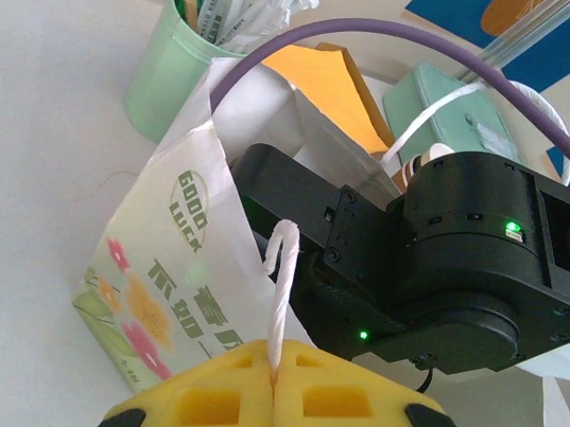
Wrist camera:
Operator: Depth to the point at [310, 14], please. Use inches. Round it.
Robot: Around 28 inches.
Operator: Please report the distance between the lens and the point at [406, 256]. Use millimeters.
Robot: About 172 millimeters from the camera.
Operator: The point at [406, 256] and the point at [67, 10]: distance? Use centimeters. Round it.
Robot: I get 52 centimeters.
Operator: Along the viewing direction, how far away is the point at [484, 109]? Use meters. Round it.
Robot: It's 0.84 meters away.
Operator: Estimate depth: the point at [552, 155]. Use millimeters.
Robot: I'd say 803 millimeters.
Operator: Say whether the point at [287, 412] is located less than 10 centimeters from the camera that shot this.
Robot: Yes.
